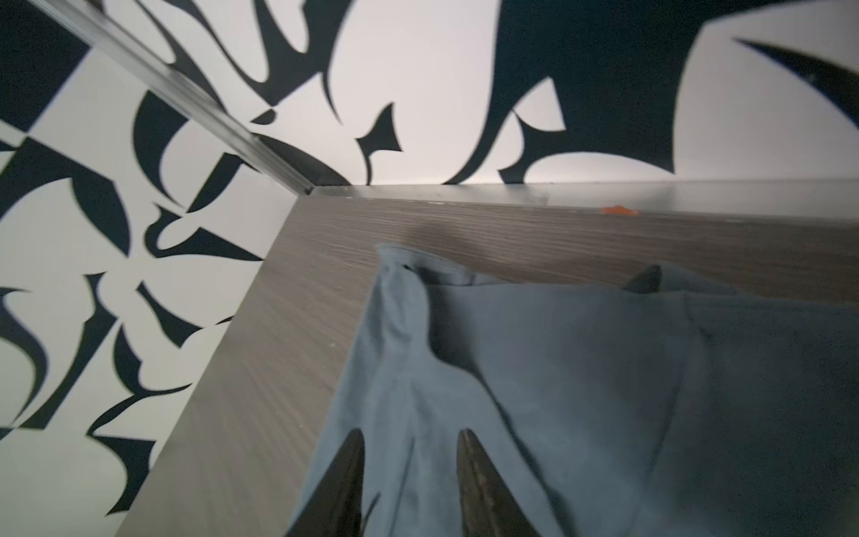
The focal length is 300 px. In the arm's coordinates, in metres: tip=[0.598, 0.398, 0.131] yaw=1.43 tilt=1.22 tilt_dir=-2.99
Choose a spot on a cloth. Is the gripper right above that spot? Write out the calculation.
Cloth: pixel (657, 405)
Going straight down, the gripper lands at: (521, 469)
Offset right in the image ~ 0.067 m
Offset up in the image ~ 0.019 m
Image right, in the arm's axes = (cos(yaw), sin(yaw)) = (cos(1.43), sin(1.43)) = (0.140, 0.990)
Image up, in the arm's axes = (-sin(yaw), cos(yaw)) = (-0.990, 0.140)
Move = offset right * image right + offset up * image up = 0.067 * (0.140, 0.990) + 0.019 * (-0.990, 0.140) = (-0.009, 0.069) m
Target = tip + move = (0.598, 0.398) + (-0.009, 0.069) = (0.589, 0.467) m
Length of the move = sqrt((-0.009)**2 + 0.069**2) = 0.070 m
Lined up (within 0.02 m)? 0.070 >= 0.02, so no
